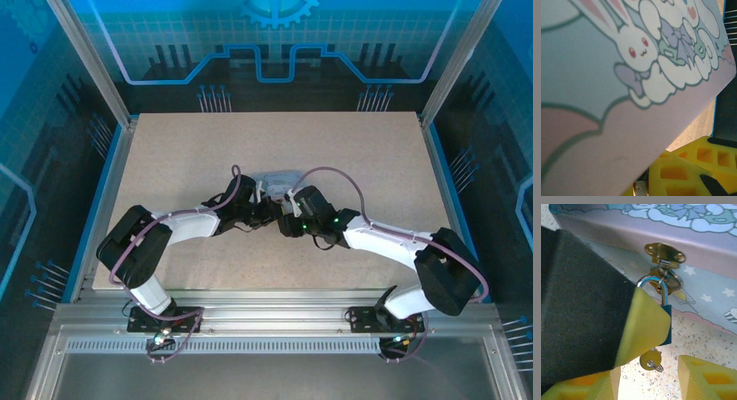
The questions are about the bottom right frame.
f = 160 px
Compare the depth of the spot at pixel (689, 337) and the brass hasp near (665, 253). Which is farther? The spot at pixel (689, 337).
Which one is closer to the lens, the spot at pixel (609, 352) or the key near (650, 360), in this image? The spot at pixel (609, 352).
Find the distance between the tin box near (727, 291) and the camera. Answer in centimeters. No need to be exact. Approximately 8cm.
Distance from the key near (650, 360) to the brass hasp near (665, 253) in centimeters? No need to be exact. Approximately 6cm.
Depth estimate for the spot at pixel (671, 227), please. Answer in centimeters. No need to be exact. Approximately 7cm.
